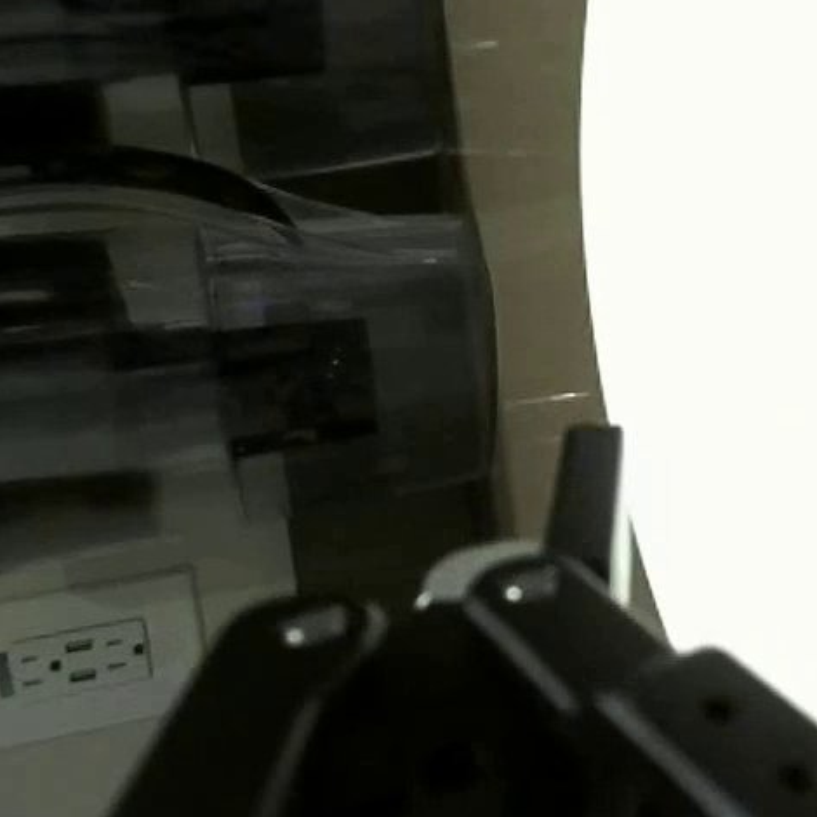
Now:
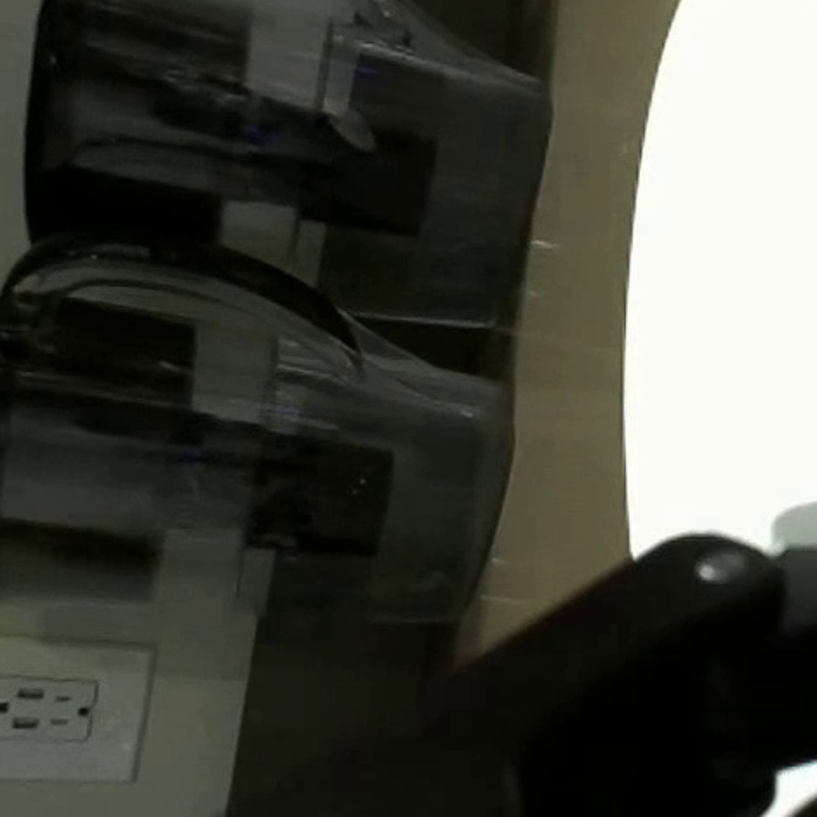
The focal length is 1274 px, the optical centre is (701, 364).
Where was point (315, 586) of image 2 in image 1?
[326, 479]
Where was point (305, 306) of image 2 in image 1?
[217, 190]
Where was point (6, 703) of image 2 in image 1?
[57, 660]
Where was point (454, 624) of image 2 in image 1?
[486, 478]
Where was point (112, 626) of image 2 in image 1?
[139, 561]
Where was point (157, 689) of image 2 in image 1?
[206, 609]
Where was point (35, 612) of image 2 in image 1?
[56, 566]
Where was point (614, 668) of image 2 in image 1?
on the gripper
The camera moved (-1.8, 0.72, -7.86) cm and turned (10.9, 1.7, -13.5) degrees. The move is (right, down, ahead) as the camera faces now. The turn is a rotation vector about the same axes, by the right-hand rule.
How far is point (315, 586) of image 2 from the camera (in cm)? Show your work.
In image 1: (326, 479)
Lens distortion: small
Corrected for the turn = (326, 479) rotated by (-10.9, -1.7, 13.5) degrees = (227, 630)
Shift in x = 227 - 315 = -88 px
Pixels from centre = 227 - 701 = -474 px
Depth = (focal length * move right - pixels from centre * move ahead) / shift = (1274 * (-1.8) - (-474) * (-7.86)) / (-88) = (-2293.2 - 3725.64) / (-88) = -6018.84 / (-88) = 68.4 cm
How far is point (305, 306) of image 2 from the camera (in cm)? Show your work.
In image 1: (217, 190)
Lens distortion: small
Corrected for the turn = (217, 190) rotated by (-10.9, -1.7, 13.5) degrees = (207, 319)
Shift in x = 207 - 305 = -98 px
Pixels from centre = 207 - 701 = -494 px
Depth = (focal length * move right - pixels from centre * move ahead) / shift = (1274 * (-1.8) - (-494) * (-7.86)) / (-98) = (-2293.2 - 3882.84) / (-98) = -6176.04 / (-98) = 63.0 cm
